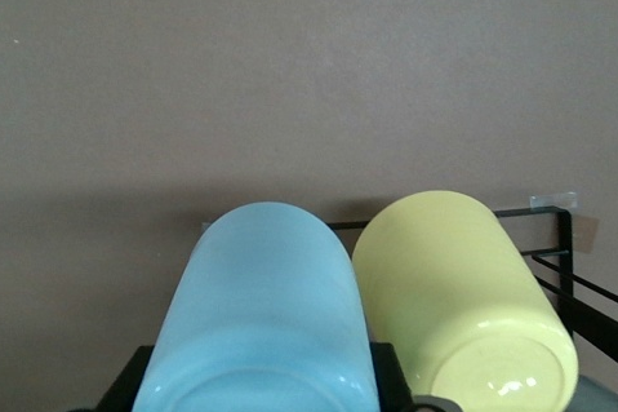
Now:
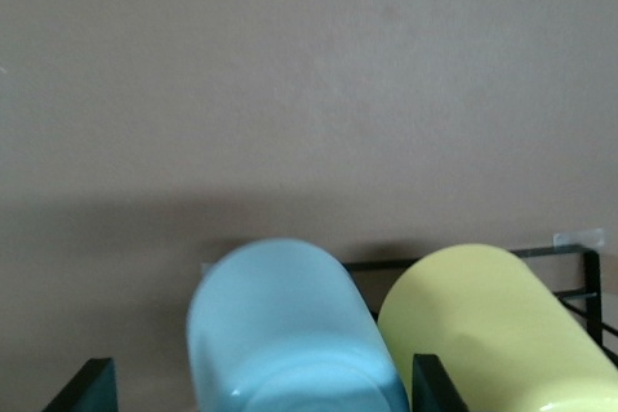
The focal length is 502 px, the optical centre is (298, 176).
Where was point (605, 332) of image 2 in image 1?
[575, 283]
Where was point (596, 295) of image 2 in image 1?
[568, 252]
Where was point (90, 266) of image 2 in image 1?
[100, 224]
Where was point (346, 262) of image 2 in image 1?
[332, 222]
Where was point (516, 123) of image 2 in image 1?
[496, 92]
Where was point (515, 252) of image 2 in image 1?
[494, 213]
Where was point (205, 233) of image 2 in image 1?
[206, 193]
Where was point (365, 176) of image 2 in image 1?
[354, 141]
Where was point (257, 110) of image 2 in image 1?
[254, 79]
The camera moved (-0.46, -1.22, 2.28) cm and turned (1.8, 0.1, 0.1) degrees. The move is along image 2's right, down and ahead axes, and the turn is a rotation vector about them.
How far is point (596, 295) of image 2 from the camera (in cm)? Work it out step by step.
In image 1: (568, 252)
Lens distortion: small
Without the rotation = (568, 252) rotated by (-1.8, -0.1, -0.1) degrees = (568, 268)
Shift in x = 568 − 596 = -28 px
Pixels from centre = 568 − 298 = 270 px
Depth = (focal length × move right − pixels from centre × move ahead) ÷ shift = (502 × (-0.46) − 270 × 2.28) ÷ (-28) = (-230.92 − 615.6) ÷ (-28) = -846.52 ÷ (-28) = 30.2 cm
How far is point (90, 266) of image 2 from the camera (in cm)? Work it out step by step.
In image 1: (100, 224)
Lens distortion: small
Without the rotation = (100, 224) rotated by (-1.8, -0.1, -0.1) degrees = (98, 240)
Shift in y = 240 − 266 = -26 px
Pixels from centre = 240 − 176 = 64 px
Depth = (focal length × move down − pixels from centre × move ahead) ÷ shift = (502 × (-1.22) − 64 × 2.28) ÷ (-26) = (-612.44 − 145.92) ÷ (-26) = -758.36 ÷ (-26) = 29.2 cm
